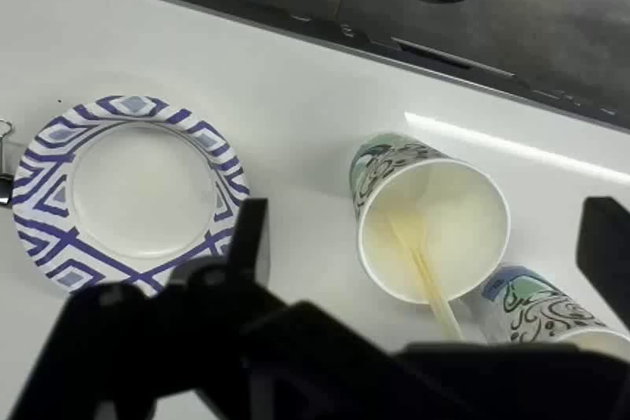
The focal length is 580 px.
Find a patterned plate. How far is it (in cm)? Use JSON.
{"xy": [142, 191], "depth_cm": 41.1}
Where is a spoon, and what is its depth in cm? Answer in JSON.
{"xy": [428, 275], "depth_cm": 34.7}
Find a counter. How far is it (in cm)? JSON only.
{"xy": [299, 92], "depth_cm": 40.6}
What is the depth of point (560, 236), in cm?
46.1
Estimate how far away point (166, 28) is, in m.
0.385
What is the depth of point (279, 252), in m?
0.439
